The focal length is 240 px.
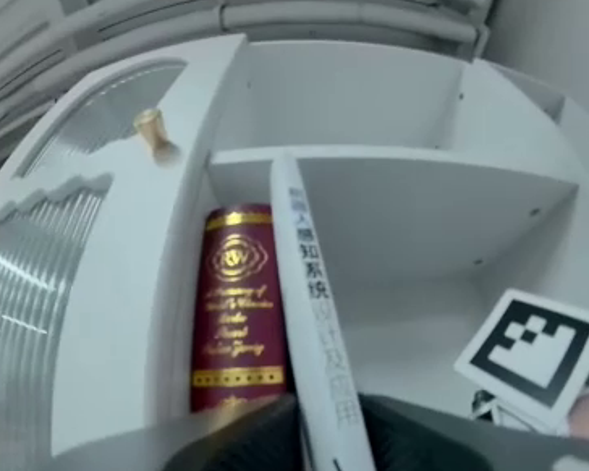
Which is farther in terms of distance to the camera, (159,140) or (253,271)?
(159,140)

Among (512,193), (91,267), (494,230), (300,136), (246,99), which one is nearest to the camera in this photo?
(91,267)

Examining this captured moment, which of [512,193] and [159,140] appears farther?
[512,193]

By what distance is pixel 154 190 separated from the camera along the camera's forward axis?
0.455 ft

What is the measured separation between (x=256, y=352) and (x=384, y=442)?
0.233 ft

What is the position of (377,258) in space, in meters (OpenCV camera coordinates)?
(0.106, 0.027, 0.299)

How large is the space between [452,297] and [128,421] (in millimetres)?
428

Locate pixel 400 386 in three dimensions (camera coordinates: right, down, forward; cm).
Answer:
(14.4, 20.3, 27.4)

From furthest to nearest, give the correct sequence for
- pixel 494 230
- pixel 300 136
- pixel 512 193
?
pixel 300 136 → pixel 494 230 → pixel 512 193

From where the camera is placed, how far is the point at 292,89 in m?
0.42

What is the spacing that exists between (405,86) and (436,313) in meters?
0.41

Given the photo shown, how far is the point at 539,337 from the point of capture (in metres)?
0.08

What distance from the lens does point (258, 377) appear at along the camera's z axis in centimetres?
10.4

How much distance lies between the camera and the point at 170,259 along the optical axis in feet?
0.38

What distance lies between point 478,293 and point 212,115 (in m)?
0.45

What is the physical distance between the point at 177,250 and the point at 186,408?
3.13 inches

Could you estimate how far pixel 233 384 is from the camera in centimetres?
10.2

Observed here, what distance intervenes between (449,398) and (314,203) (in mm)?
325

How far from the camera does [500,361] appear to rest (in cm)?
8.8

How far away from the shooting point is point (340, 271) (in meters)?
0.32

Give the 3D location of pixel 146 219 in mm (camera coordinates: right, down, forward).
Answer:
(-81, -11, 126)

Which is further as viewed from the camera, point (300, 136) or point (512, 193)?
point (300, 136)

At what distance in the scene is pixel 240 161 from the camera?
6.90 inches
